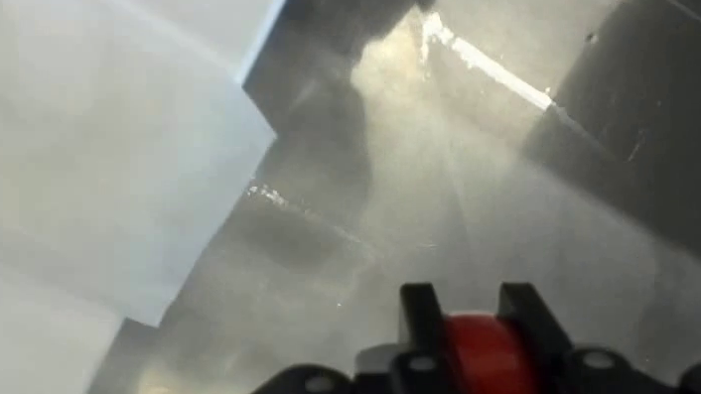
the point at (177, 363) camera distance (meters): 0.418
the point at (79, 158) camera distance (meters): 0.201
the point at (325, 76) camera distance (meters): 0.359
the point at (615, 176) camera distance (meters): 0.388
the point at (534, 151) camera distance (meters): 0.380
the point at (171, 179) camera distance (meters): 0.205
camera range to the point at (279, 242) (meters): 0.392
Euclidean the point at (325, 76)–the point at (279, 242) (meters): 0.093
